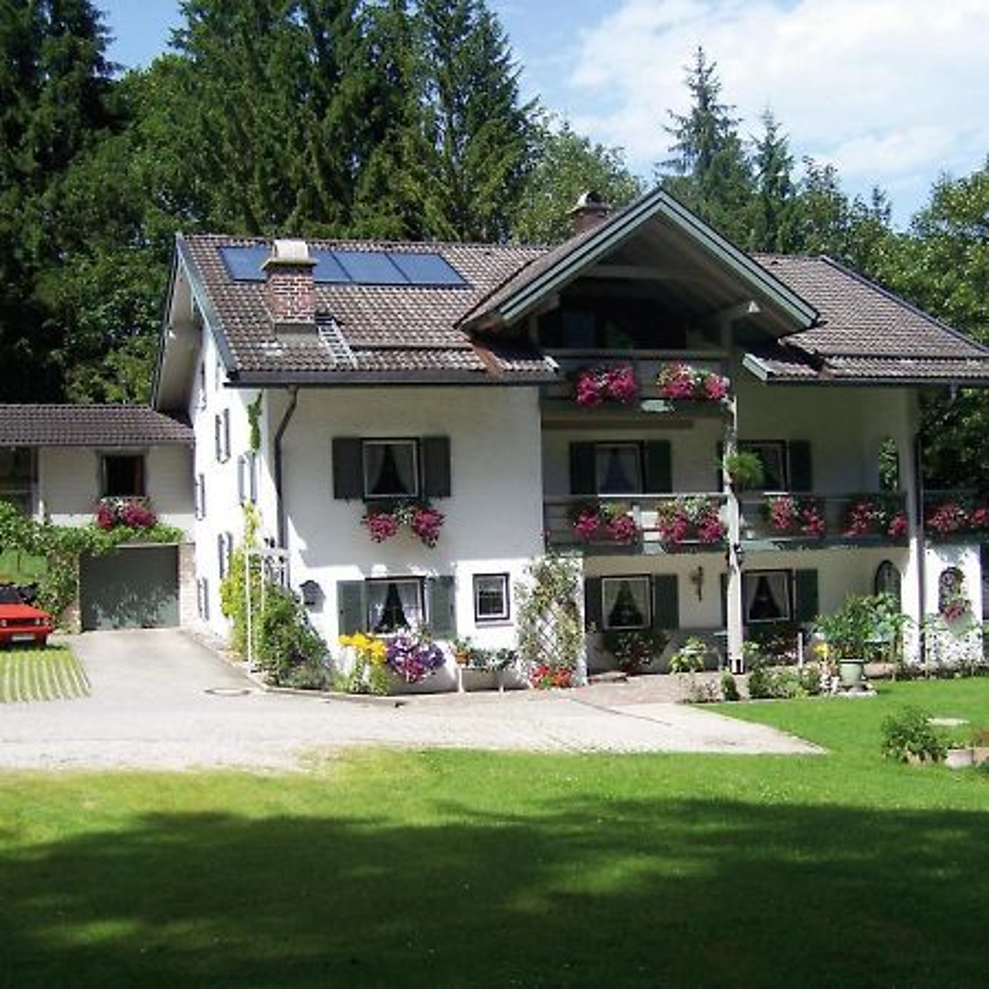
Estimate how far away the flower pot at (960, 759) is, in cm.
1618.8
